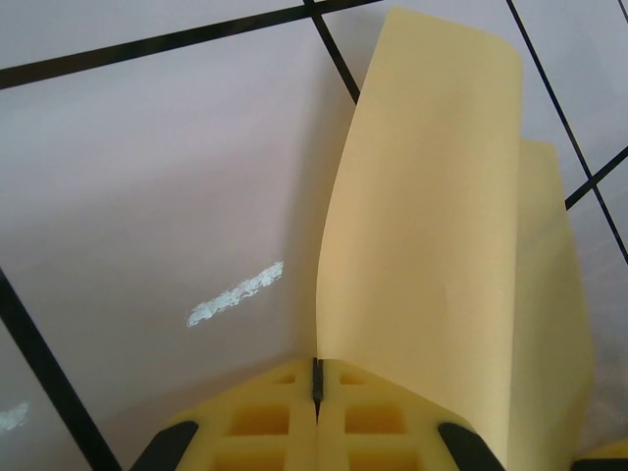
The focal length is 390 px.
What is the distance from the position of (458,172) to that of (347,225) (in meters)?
0.03

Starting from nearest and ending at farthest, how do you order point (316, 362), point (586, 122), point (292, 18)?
point (316, 362) → point (292, 18) → point (586, 122)

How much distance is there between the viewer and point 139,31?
9.2 centimetres

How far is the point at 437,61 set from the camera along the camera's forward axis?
10.9cm

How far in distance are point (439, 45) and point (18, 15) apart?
10.3cm

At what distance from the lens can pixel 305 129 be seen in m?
0.11

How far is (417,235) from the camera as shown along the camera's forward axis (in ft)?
0.33

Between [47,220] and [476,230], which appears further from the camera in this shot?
[476,230]

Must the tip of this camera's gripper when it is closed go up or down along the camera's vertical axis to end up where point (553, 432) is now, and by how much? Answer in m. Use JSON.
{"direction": "down", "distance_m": 0.033}

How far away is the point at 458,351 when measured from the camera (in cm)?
9.5

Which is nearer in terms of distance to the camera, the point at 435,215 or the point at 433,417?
the point at 433,417

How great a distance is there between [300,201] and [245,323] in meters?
0.03

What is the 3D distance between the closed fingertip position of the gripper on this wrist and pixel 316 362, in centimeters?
0.8

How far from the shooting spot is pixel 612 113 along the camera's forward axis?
0.19 meters

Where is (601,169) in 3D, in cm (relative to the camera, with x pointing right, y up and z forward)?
(13.2, 3.1, 17.5)

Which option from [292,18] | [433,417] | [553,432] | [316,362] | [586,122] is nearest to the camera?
[433,417]

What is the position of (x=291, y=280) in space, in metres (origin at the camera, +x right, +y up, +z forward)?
(-0.005, -0.011, 0.099)

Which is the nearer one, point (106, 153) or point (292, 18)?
point (106, 153)

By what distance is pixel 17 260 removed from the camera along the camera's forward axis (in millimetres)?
74

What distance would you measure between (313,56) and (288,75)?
0.037 feet

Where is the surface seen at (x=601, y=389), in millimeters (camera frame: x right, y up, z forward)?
(113, -59, 149)

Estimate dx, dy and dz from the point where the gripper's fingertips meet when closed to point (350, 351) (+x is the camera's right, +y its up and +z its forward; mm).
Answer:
(8, 7, 0)

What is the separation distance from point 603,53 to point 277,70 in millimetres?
184

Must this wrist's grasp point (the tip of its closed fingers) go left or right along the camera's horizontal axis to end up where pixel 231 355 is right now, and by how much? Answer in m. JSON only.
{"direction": "left", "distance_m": 0.020}

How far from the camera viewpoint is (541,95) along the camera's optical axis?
16.3cm

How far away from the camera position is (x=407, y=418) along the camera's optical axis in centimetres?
6.5

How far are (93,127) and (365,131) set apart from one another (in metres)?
0.07
